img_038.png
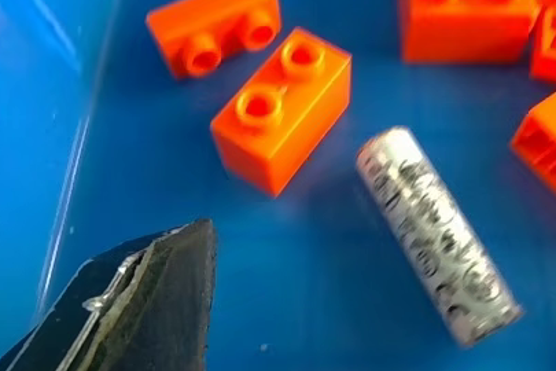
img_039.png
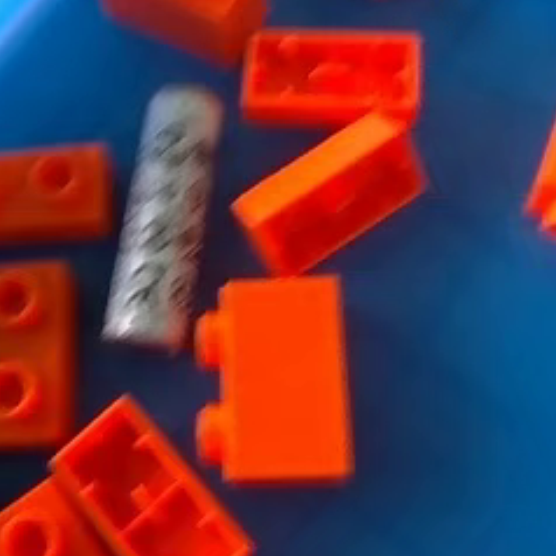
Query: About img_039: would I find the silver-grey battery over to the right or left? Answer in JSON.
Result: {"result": "left"}
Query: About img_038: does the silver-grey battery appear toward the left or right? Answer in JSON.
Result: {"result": "right"}
